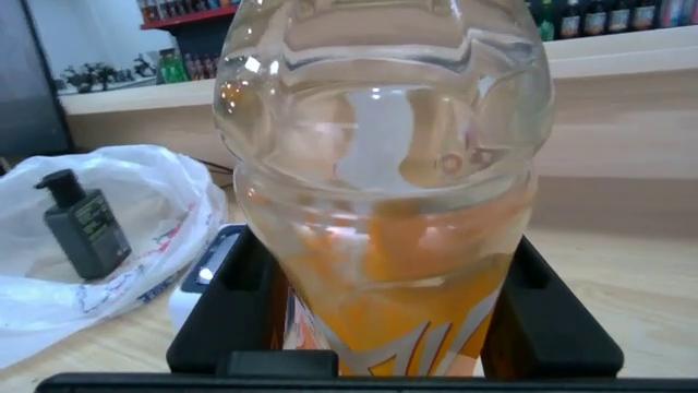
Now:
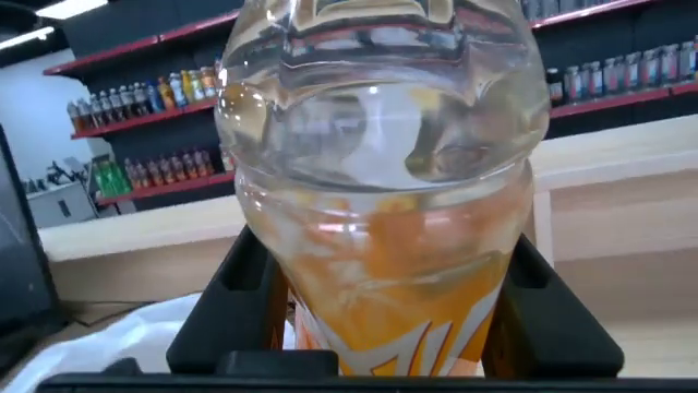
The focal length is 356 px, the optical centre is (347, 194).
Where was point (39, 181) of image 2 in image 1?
[128, 72]
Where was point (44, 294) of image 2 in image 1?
[61, 136]
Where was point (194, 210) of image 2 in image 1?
[174, 85]
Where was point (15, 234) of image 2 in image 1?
[40, 87]
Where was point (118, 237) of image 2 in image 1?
[109, 99]
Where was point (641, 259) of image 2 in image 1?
[557, 181]
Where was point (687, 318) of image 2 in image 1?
[545, 229]
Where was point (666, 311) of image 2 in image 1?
[532, 223]
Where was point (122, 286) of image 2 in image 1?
hidden
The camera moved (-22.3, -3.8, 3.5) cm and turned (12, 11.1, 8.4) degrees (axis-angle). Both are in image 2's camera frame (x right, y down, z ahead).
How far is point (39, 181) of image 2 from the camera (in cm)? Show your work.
Match in image 1: (128, 72)
Lens distortion: small
With the camera's turn undone = (128, 72) rotated by (-12, -11.1, -8.4) degrees = (19, 180)
Disparity in x = 19 - 39 = -20 px
Pixels from centre = 19 - 347 = -328 px
Depth = (focal length * move right - pixels from centre * move ahead) / disparity = (356 * (-22.3) - (-328) * 3.5) / (-20) = (-7938.8 - (-1148)) / (-20) = -6790.8 / (-20) = 339.5 cm
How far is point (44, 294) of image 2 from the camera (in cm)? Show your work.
Match in image 1: (61, 136)
Lens distortion: small
With the camera's turn undone = (61, 136) rotated by (-12, -11.1, -8.4) degrees = (-76, 264)
Disparity in x = -76 - 44 = -120 px
Pixels from centre = -76 - 347 = -423 px
Depth = (focal length * move right - pixels from centre * move ahead) / disparity = (356 * (-22.3) - (-423) * 3.5) / (-120) = (-7938.8 - (-1480.5)) / (-120) = -6458.3 / (-120) = 53.8 cm
